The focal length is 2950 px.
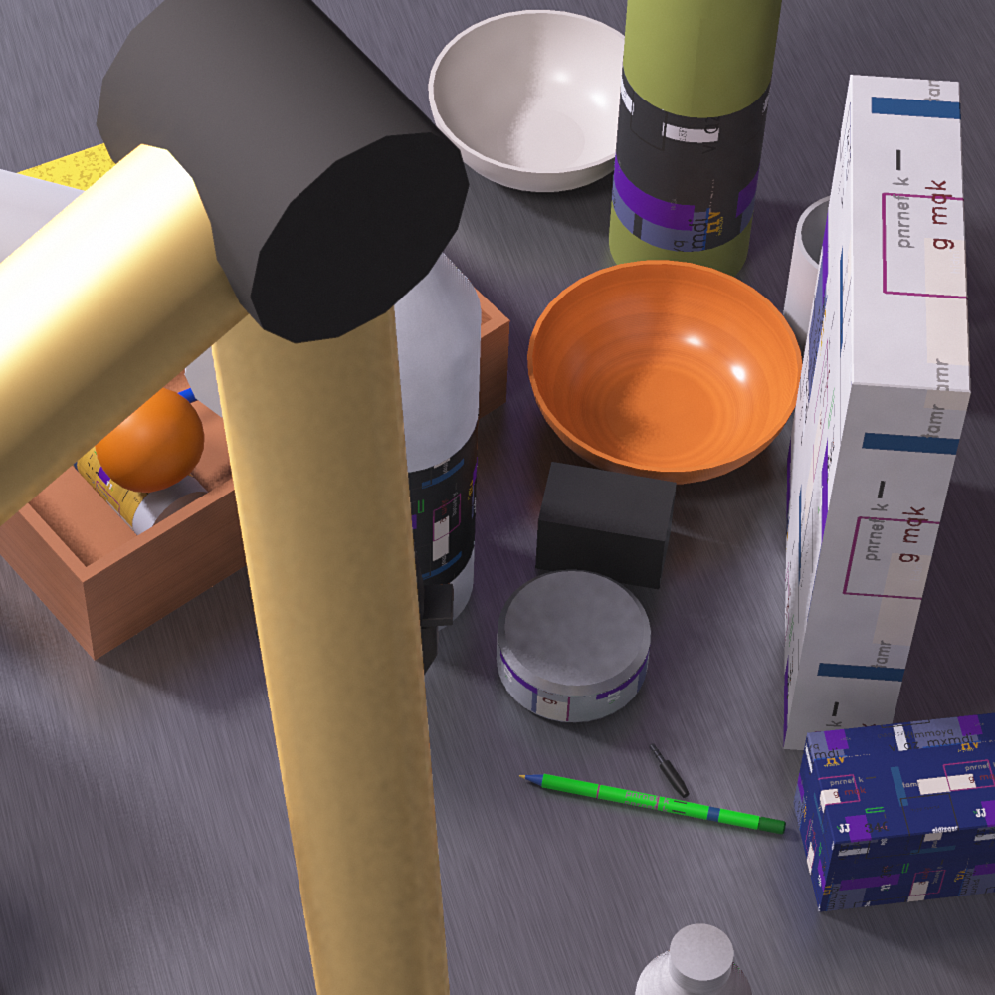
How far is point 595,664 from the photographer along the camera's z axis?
1.620 meters

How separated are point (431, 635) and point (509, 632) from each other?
9.09 inches

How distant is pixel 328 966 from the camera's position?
1.211m

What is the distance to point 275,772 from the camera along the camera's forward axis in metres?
1.614

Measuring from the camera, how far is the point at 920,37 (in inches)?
77.74

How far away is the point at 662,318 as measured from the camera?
1795mm

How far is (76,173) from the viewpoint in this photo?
1828 millimetres

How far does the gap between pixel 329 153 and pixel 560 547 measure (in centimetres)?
90.2

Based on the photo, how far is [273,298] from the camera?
0.813 metres

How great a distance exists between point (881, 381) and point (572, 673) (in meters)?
0.313

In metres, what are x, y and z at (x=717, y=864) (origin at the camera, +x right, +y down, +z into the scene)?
(0.118, 0.197, 1.585)

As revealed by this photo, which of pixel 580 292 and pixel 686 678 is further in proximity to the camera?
pixel 580 292

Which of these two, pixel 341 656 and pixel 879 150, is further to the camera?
pixel 879 150

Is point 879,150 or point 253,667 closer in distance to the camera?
point 879,150

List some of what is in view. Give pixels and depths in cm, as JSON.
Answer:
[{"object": "pen", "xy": [658, 803], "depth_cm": 160.0}, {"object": "block", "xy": [605, 524], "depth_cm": 166.3}]

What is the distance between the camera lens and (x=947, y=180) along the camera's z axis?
4.783 feet

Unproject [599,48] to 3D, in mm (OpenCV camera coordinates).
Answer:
(66, -291, 1912)

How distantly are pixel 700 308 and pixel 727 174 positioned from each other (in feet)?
0.285
